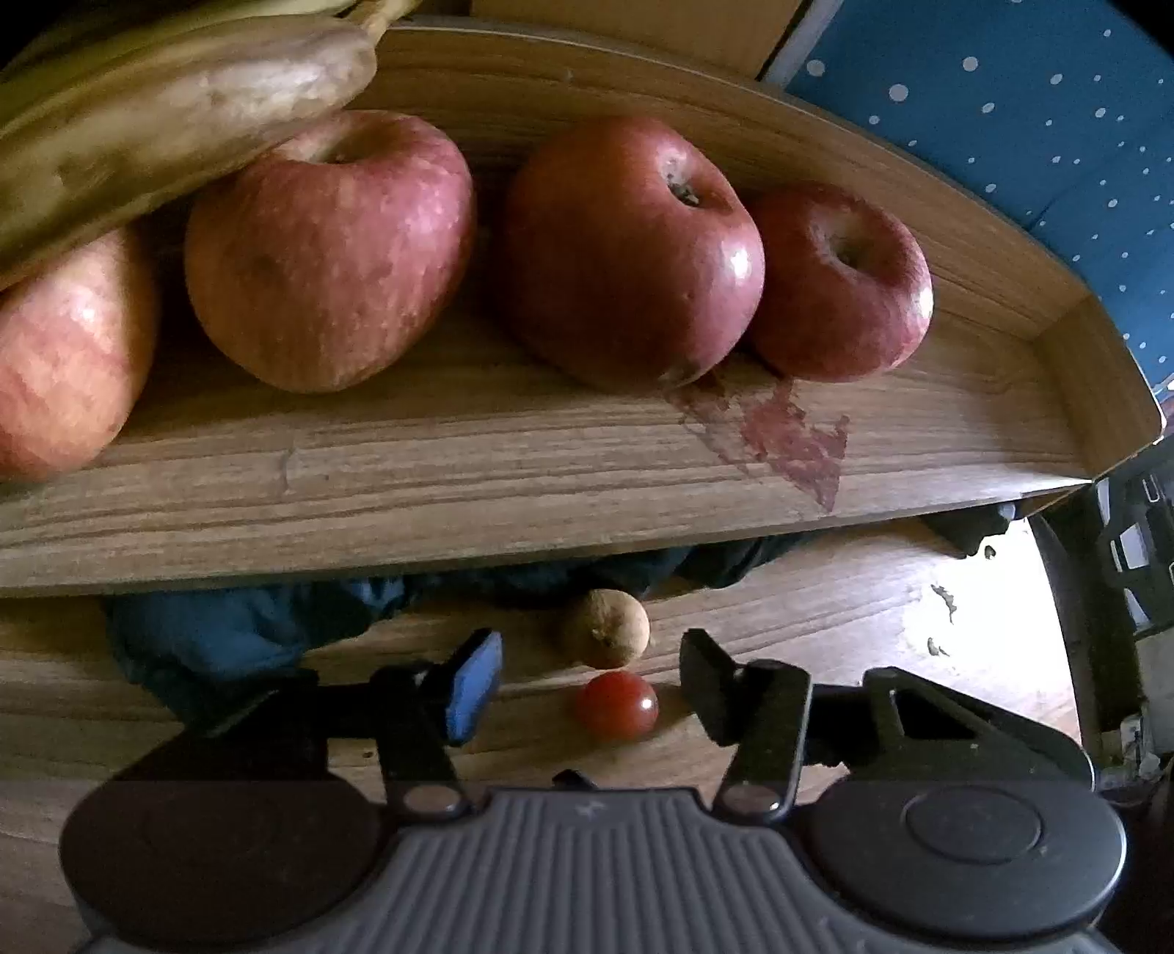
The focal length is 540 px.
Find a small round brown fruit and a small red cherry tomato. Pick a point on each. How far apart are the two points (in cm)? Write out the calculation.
Small round brown fruit: pixel (605, 630), depth ≈ 16.5 cm
Small red cherry tomato: pixel (617, 707), depth ≈ 16.1 cm
Difference across the image ≈ 2.4 cm
Depth difference = 16.5 - 16.1 = 0.4 cm
Distance = √(difference across the image² + depth difference²) = √(2.4² + 0.4²) = 2.4 cm
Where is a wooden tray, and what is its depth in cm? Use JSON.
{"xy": [470, 452], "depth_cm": 12.5}
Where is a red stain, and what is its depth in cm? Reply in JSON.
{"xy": [748, 428], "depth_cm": 15.5}
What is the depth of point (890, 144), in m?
0.144
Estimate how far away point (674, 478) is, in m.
0.140
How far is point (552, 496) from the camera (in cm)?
12.8
